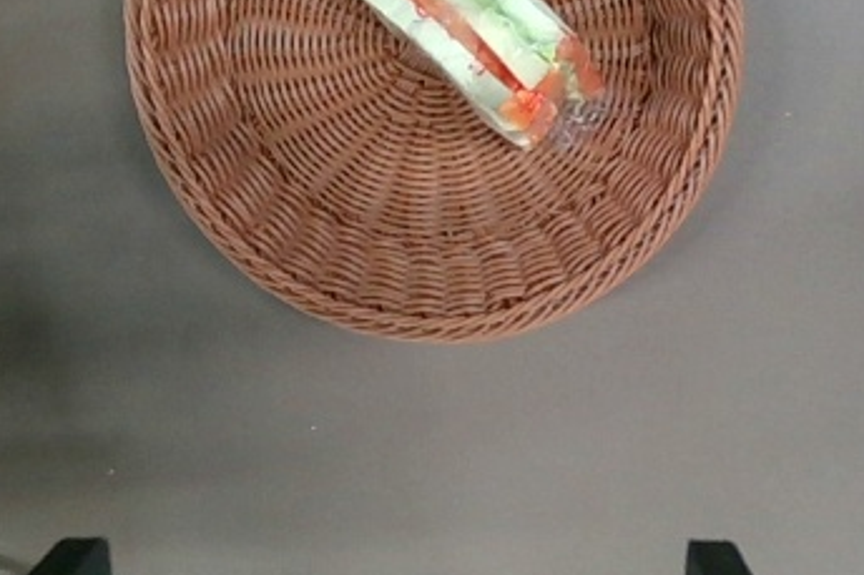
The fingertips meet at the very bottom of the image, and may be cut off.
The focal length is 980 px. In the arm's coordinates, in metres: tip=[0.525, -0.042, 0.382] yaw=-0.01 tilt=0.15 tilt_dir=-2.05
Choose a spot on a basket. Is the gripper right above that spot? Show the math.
Basket: pixel (312, 144)
Spot straight below the gripper: (498, 140)
Gap right in the picture ≈ -0.099 m
Gap up in the picture ≈ -0.003 m
Picture right, in the arm's axes = (cos(yaw), sin(yaw)) = (cos(-0.01), sin(-0.01)) = (1.000, -0.010)
Picture up, in the arm's axes = (-sin(yaw), cos(yaw)) = (0.010, 1.000)
Move = gap right × picture right + gap up × picture up = -0.099 × (1.000, -0.010) + (-0.003) × (0.010, 1.000) = (-0.099, -0.002) m
Target = tip + move = (0.525, -0.042) + (-0.099, -0.002) = (0.426, -0.044) m
Distance to move = √((-0.099)² + (-0.002)²) = 0.099 m
Lined up (within 0.02 m)? 0.099 ≥ 0.02, so no
